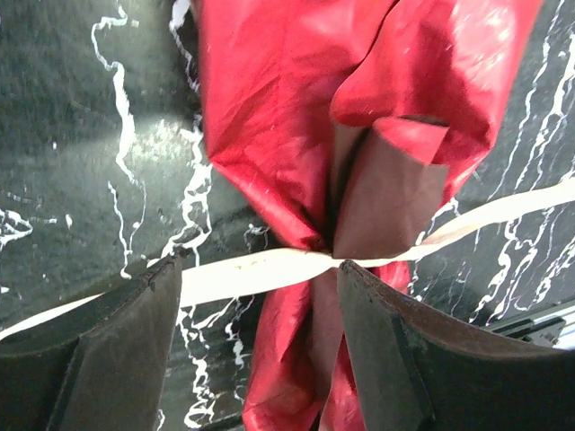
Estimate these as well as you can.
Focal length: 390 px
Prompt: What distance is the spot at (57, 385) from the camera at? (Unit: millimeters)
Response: The depth is 58 mm.

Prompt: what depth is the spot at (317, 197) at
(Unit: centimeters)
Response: It's about 22.6 cm away.

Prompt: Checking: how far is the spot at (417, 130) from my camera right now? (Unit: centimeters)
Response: About 18.8 cm from the camera.

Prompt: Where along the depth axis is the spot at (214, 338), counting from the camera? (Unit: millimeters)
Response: Approximately 302 mm.

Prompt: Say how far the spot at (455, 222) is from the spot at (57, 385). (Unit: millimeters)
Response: approx 362 mm

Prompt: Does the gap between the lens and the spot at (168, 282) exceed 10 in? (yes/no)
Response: No.

